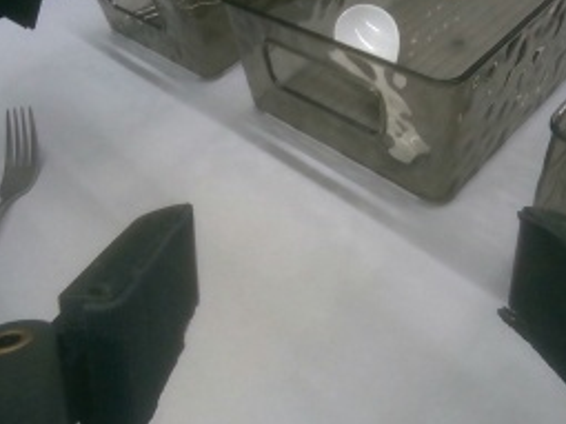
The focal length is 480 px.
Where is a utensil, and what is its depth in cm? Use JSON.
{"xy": [365, 27], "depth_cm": 32.2}
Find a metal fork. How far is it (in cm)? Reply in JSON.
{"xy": [21, 163], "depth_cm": 31.7}
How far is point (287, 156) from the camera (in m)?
0.285
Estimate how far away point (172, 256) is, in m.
0.084
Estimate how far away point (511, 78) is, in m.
0.224
